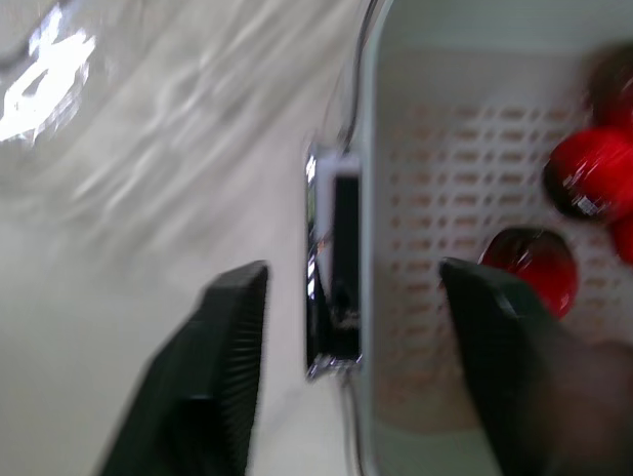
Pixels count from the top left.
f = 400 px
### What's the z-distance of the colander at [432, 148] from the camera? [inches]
Maybe 5.9 inches.

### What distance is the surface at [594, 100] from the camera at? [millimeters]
That's 147 millimeters.

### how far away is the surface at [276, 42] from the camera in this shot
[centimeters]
That's 14.9 centimeters.

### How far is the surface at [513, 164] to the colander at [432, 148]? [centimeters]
The distance is about 3.3 centimeters.

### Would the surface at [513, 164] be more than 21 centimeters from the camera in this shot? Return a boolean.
False

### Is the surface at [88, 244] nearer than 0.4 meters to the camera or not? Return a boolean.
True

